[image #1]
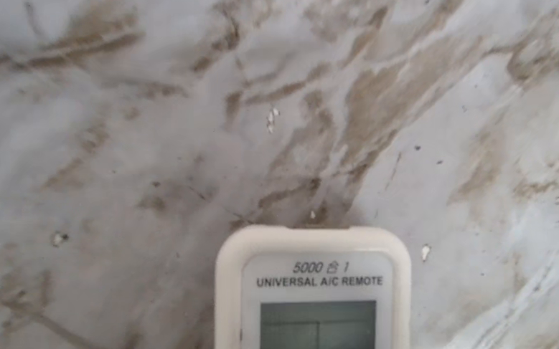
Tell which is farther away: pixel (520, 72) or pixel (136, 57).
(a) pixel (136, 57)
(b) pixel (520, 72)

b

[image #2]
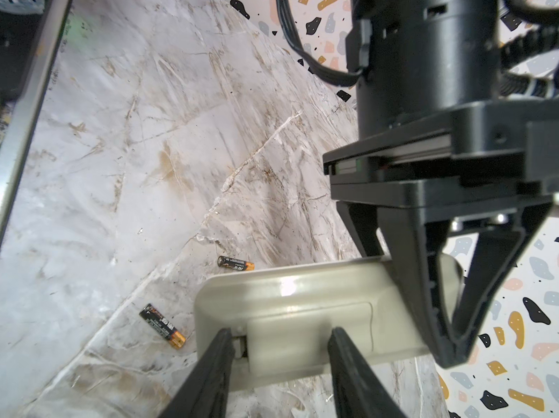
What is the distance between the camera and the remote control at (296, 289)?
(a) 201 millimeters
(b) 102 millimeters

b

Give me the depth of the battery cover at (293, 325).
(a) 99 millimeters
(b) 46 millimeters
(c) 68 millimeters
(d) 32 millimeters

a

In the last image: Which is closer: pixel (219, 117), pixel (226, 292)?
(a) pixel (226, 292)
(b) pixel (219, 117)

a

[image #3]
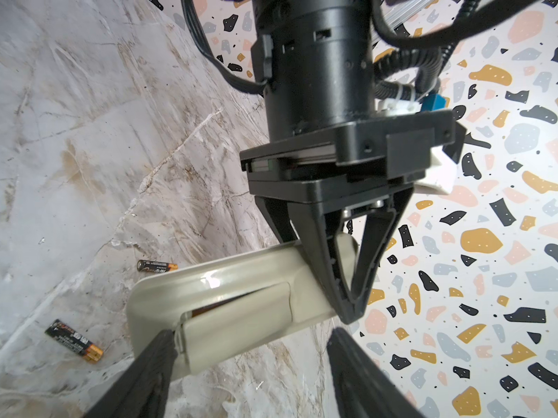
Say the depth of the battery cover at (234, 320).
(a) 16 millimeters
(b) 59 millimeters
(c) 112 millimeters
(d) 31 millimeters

c

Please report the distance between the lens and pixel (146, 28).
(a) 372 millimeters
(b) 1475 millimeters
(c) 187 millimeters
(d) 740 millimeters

a

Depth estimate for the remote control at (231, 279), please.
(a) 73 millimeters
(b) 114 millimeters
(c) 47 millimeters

b

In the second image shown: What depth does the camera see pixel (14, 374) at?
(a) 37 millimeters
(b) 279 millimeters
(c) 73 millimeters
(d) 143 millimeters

d

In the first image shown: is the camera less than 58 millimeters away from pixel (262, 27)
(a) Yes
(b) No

b

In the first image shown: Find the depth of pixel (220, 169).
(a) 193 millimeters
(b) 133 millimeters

b

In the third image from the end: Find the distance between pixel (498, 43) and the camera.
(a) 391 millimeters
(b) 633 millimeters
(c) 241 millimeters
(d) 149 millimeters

d

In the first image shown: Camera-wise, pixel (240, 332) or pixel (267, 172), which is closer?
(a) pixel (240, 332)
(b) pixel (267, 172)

a

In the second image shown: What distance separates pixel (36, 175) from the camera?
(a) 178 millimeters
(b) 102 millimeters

a

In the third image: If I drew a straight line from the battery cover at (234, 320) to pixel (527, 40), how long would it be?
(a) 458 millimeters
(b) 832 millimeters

b

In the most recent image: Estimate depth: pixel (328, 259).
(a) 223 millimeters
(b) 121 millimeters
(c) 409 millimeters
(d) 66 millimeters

b

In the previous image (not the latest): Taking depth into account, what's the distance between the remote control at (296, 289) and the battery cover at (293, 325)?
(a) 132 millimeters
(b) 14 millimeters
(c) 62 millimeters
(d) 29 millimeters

b

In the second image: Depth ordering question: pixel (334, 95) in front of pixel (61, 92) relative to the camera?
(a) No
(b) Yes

a

